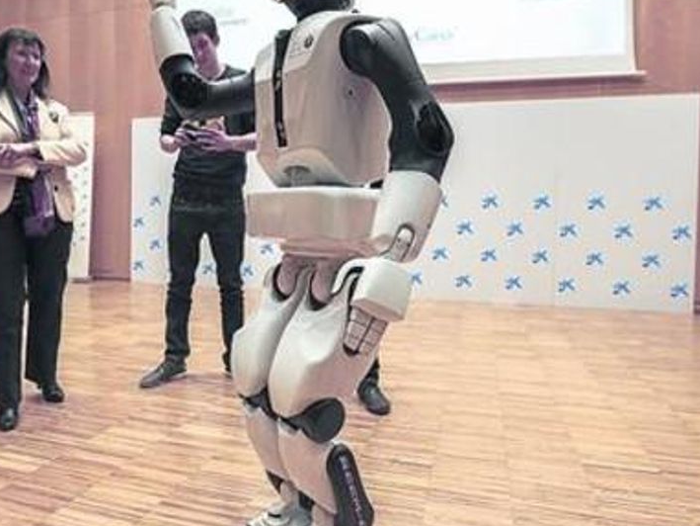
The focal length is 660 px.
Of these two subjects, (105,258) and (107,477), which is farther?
(105,258)

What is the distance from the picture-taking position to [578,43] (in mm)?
4755

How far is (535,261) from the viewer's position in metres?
4.96

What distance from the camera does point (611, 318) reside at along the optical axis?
14.6ft

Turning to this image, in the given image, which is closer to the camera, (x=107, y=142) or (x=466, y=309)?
(x=466, y=309)

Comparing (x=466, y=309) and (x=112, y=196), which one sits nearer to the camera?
(x=466, y=309)

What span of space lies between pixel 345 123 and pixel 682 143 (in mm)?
4104

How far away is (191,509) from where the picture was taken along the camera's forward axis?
165 centimetres

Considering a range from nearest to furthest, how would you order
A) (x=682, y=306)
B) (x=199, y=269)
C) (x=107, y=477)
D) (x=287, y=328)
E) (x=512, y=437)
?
1. (x=287, y=328)
2. (x=107, y=477)
3. (x=512, y=437)
4. (x=682, y=306)
5. (x=199, y=269)

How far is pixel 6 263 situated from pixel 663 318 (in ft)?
13.1

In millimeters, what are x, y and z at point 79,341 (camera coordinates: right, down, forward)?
(-1463, 423, 3488)

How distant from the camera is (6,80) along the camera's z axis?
7.21ft

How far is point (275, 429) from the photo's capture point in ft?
4.63

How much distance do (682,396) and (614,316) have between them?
6.19 ft

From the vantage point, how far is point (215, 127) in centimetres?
236

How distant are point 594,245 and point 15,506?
419cm

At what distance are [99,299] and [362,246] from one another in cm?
418

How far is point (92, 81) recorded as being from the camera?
6.11 metres

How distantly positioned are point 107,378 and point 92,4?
466 centimetres

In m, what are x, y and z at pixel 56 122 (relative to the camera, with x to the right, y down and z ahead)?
(-1.06, -0.51, 2.30)

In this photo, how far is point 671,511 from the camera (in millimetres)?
1714

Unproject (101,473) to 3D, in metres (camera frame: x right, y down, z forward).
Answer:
(-0.71, 0.60, 1.86)

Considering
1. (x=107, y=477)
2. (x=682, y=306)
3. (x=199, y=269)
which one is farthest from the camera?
(x=199, y=269)
